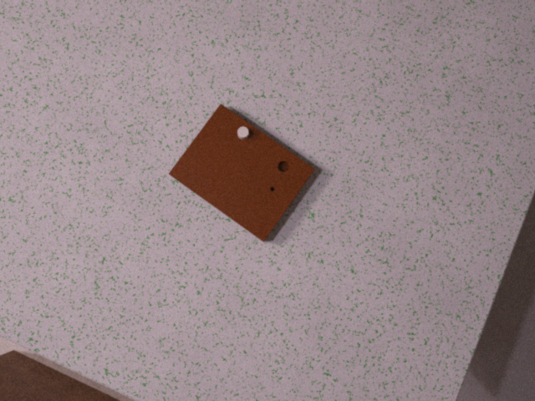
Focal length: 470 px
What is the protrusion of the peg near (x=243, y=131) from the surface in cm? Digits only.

0.8

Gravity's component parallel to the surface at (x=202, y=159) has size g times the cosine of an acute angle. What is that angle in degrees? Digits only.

90

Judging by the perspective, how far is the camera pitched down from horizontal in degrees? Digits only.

83

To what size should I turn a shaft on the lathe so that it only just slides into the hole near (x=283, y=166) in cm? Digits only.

1.0

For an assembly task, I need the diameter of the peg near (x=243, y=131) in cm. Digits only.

0.9

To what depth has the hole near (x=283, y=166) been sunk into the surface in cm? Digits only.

0.7

